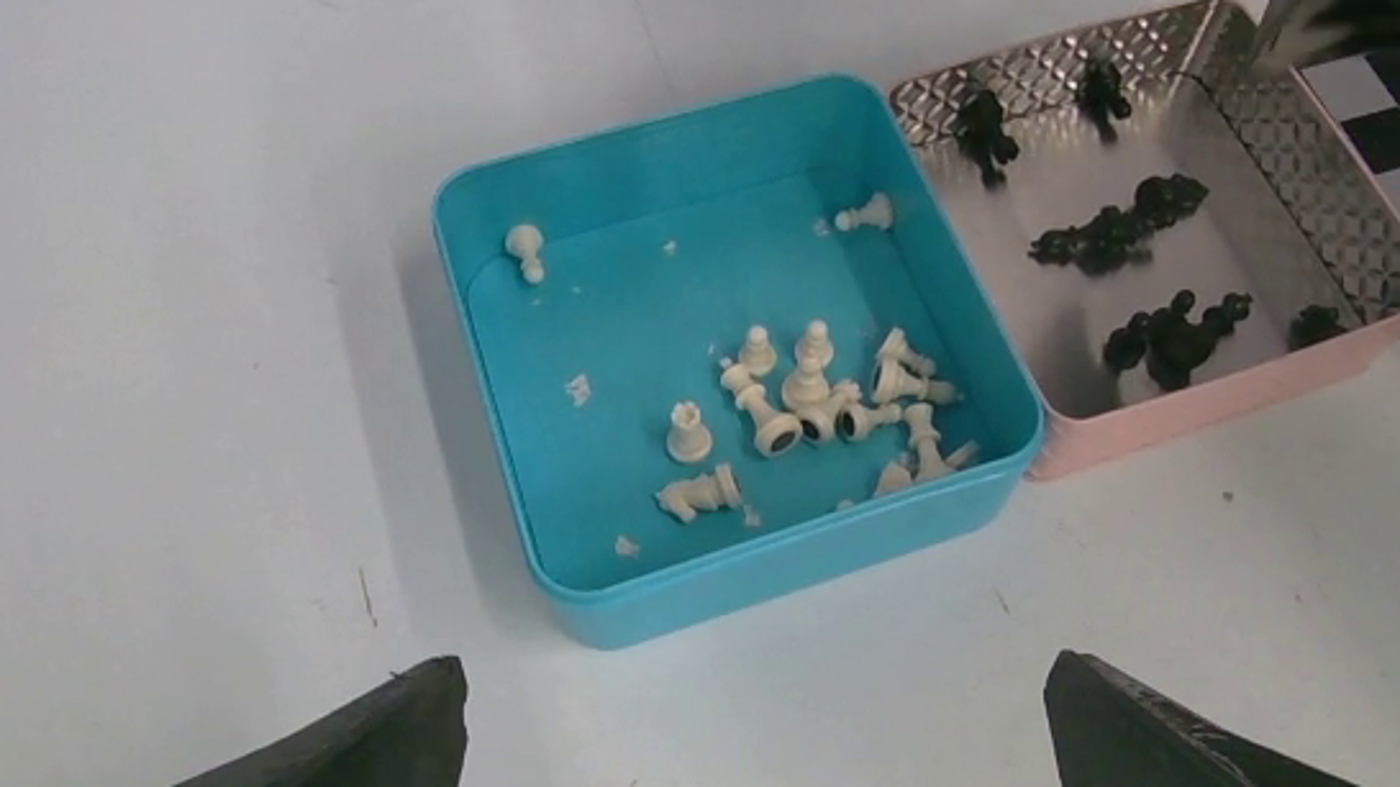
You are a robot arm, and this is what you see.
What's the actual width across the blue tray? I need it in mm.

196

